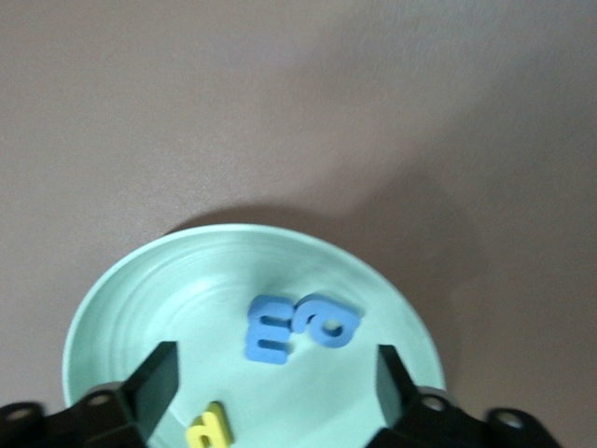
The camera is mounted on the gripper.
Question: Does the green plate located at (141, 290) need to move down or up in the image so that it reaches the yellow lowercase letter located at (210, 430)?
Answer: Down

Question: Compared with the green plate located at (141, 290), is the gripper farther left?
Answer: No

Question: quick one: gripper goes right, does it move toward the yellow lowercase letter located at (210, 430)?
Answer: No

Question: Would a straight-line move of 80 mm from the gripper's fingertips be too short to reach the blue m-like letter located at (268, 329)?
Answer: No

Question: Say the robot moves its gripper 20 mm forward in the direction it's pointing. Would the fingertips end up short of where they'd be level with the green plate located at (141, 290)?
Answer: Yes

